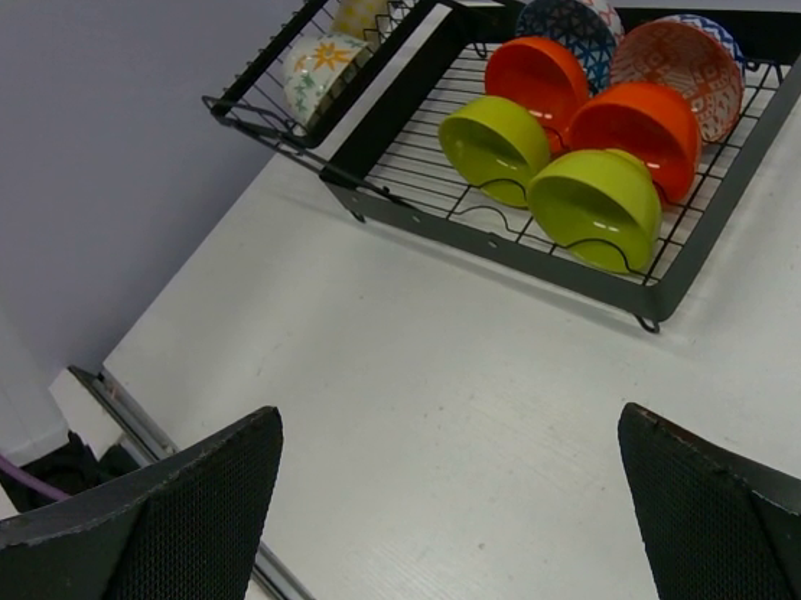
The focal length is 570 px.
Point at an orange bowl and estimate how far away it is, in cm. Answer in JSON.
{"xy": [644, 120], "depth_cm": 42.2}
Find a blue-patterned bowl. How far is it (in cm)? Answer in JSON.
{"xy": [578, 19], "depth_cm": 51.5}
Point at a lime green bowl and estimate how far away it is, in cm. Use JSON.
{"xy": [599, 209], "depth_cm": 46.2}
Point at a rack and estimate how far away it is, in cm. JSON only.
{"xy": [391, 175], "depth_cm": 65.5}
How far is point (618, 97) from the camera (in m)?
0.423
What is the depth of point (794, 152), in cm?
47.2
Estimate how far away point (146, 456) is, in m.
0.609
